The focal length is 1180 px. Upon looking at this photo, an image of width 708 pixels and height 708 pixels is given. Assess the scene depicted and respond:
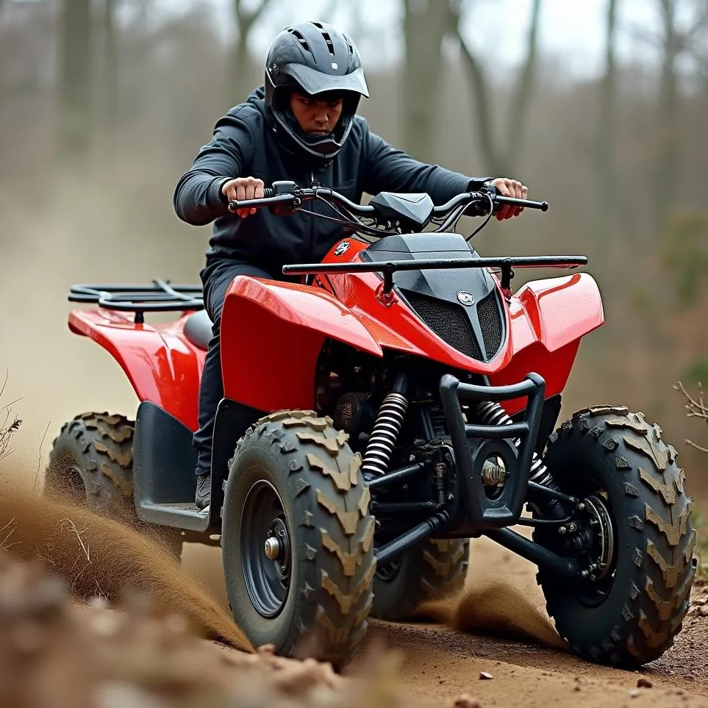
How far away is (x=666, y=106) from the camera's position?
29332 mm

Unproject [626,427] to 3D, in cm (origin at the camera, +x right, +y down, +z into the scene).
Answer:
(104, 28, 452)

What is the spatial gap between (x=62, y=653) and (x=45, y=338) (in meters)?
15.3

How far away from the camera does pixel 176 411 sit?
5845 mm

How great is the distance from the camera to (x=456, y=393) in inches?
163

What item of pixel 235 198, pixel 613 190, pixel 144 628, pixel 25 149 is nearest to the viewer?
pixel 144 628

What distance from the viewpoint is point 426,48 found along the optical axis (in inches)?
611

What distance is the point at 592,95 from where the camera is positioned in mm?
36188

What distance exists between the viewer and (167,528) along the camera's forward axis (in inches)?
232

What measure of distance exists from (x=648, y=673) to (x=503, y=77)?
33.2m

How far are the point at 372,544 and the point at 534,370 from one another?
1.29 m

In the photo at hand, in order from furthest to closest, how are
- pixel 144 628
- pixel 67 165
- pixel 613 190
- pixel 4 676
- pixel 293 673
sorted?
pixel 613 190 → pixel 67 165 → pixel 293 673 → pixel 144 628 → pixel 4 676

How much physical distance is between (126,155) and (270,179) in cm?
2395

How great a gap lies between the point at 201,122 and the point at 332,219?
31.1 metres

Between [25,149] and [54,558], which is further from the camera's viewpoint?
[25,149]

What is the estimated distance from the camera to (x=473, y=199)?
16.8ft

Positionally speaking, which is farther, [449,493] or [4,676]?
[449,493]

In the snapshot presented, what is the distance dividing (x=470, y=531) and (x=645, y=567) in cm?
64

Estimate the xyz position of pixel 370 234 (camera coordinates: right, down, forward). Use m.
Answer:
(0.07, -0.49, 4.87)

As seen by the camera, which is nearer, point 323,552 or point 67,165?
point 323,552

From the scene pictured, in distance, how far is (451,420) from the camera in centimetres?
409

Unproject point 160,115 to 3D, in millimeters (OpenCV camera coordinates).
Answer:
(-5774, -7113, 35407)

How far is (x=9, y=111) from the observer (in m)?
37.4
